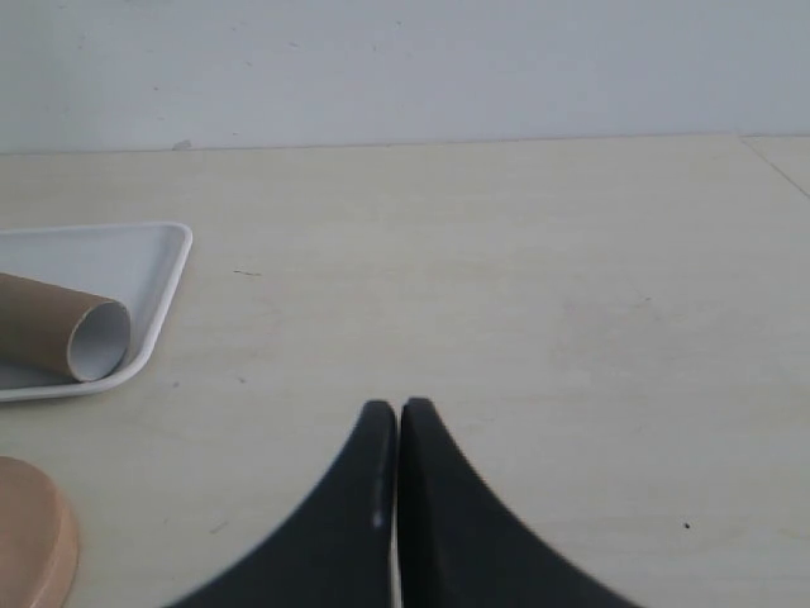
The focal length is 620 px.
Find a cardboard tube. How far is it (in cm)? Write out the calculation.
Pixel: (57, 332)
Edges: (50, 373), (70, 289)
Size in pixels = √((70 - 50)² + (373 - 289)²) = 86 px
Physical size ≈ 5.0 cm
Depth = focal length · physical size / size in pixels = 620 · 5.0 / 86 = 36.0 cm
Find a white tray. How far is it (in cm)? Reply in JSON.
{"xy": [153, 247], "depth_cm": 50.4}
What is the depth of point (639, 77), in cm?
63.0
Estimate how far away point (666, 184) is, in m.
0.578
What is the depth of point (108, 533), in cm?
29.9
